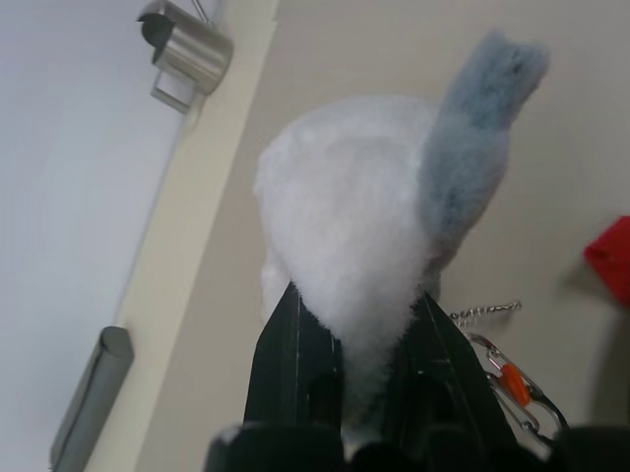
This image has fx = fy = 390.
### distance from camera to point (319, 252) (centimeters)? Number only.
6.8

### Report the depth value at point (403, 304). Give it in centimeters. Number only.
6.5

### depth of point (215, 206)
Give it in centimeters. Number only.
44.7

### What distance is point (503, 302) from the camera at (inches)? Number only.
6.4

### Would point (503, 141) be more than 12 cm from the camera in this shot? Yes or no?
No.

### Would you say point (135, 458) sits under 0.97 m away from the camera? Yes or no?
Yes.

